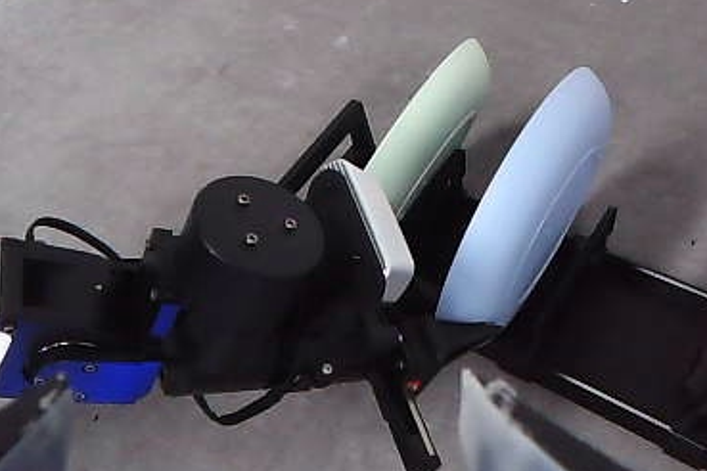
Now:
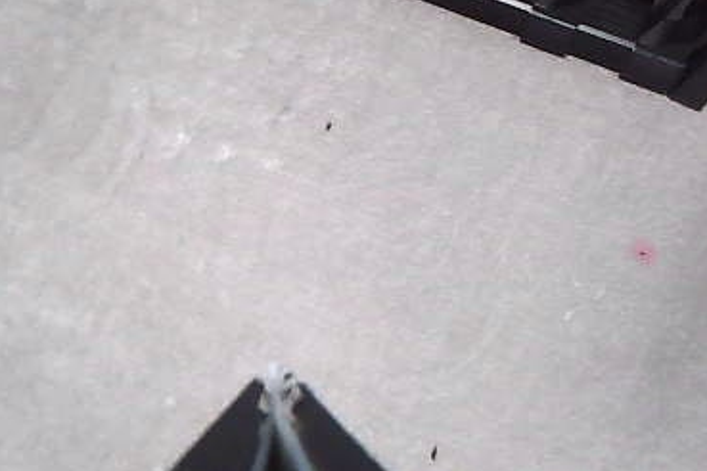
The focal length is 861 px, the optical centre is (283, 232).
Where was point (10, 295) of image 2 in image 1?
out of view
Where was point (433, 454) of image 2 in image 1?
out of view
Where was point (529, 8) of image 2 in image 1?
[670, 429]
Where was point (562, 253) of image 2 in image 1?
out of view
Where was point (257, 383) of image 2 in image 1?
on the gripper
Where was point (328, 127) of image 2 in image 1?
out of view
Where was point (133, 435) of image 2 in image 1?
out of view
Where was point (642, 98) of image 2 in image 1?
out of view
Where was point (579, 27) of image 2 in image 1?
out of view
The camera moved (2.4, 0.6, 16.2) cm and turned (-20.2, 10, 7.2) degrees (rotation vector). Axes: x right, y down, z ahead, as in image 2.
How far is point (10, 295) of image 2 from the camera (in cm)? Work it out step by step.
Same point in image 1: out of view, so can't triangulate
Depth ≈ 43.2 cm
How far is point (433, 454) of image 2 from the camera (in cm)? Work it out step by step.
Same point in image 1: out of view, so can't triangulate
Depth ≈ 39.0 cm
